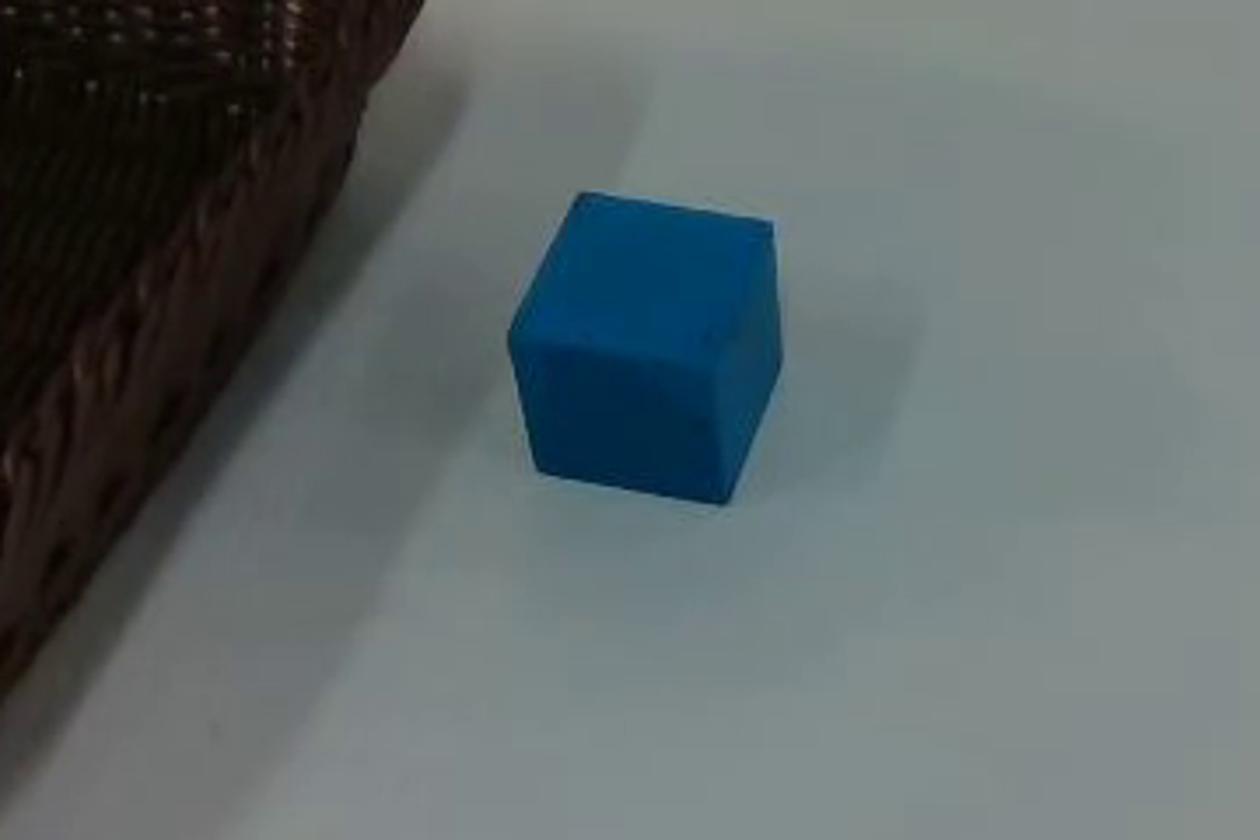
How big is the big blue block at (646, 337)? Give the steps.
Physical size ≈ 6.6 cm
Opposite edges: (622, 484), (668, 208)
Apparent size = √((668 − 622)² + (484 − 208)²) = 280 px
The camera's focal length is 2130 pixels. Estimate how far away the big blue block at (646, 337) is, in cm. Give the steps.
Depth = focal length × physical size / apparent size = 2130 × 6.6 / 280 = 50.2 cm
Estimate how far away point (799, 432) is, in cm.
52.4
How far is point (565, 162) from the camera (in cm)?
59.0
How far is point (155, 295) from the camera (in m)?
0.45
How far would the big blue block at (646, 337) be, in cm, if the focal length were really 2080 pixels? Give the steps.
Depth = focal length × physical size / apparent size = 2080 × 6.6 / 280 = 49.0 cm
